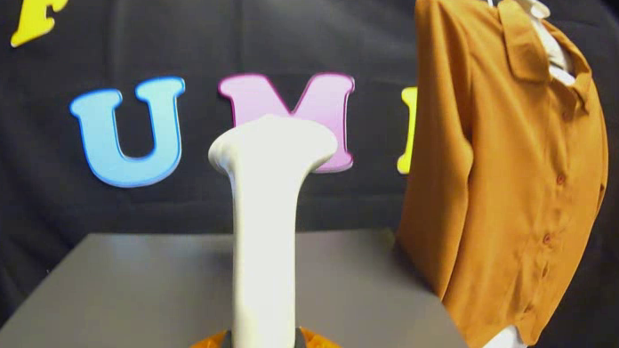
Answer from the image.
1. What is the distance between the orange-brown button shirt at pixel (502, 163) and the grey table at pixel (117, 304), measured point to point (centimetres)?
48.9 centimetres
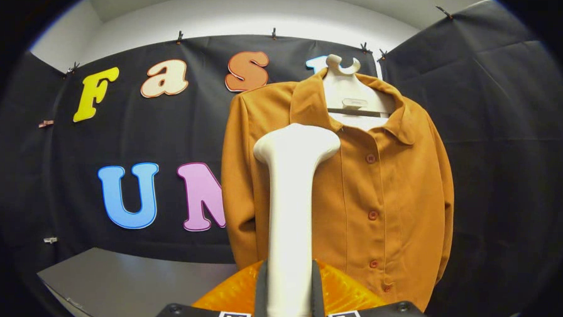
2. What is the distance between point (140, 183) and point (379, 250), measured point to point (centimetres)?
85.7 centimetres
